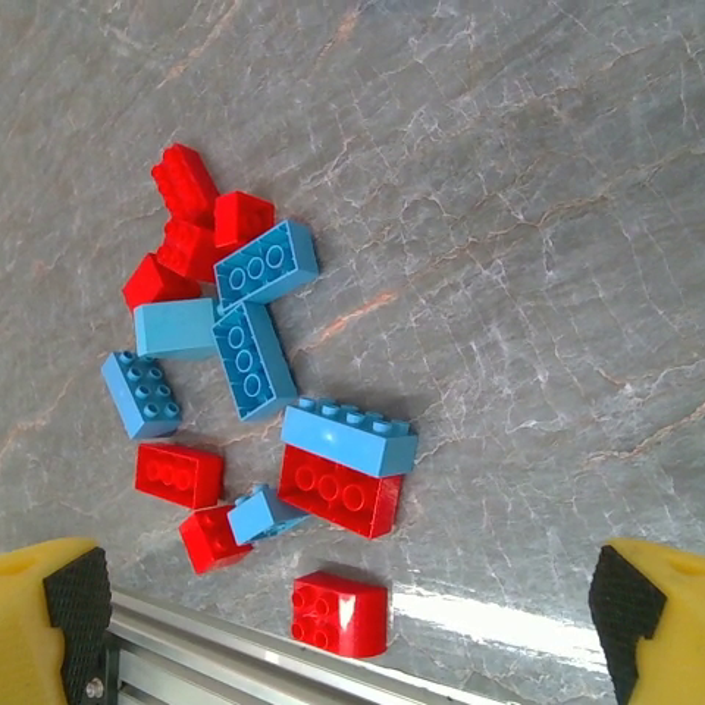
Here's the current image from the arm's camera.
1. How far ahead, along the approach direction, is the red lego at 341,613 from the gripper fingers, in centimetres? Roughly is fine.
Approx. 13 cm.
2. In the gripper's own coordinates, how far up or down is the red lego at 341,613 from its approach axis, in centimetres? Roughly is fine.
Down 17 cm.
